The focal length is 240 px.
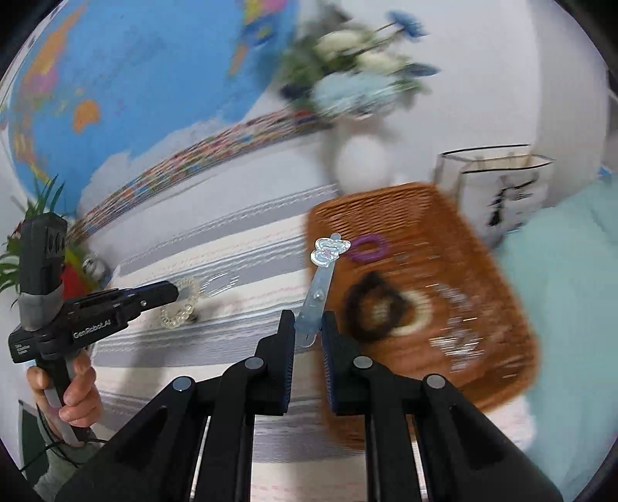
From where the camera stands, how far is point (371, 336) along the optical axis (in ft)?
0.71

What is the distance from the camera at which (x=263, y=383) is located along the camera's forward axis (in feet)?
0.23

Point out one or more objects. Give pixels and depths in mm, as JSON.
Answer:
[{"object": "flat translucent blue hair clip", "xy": [321, 286], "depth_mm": 141}, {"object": "wicker basket", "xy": [483, 278], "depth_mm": 196}]

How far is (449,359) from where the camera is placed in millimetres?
184

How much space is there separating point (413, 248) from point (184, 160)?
42.2 centimetres

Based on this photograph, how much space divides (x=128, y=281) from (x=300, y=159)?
48.6 centimetres

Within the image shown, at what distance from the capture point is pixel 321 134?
0.39 meters

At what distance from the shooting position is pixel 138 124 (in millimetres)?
304

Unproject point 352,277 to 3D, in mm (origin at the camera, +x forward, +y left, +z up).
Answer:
(289, -54, -25)

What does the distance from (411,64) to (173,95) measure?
0.41m

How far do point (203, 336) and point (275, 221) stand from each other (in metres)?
0.24

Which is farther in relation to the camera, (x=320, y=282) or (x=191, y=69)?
(x=191, y=69)

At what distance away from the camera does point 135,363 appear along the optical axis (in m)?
0.29

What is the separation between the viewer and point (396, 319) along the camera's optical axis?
0.22 m

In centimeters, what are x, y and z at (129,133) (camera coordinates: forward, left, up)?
(31.0, 34.2, 23.5)

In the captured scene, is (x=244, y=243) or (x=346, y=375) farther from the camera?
(x=244, y=243)

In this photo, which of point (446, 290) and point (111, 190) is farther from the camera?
point (111, 190)

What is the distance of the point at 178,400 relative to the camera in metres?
0.06
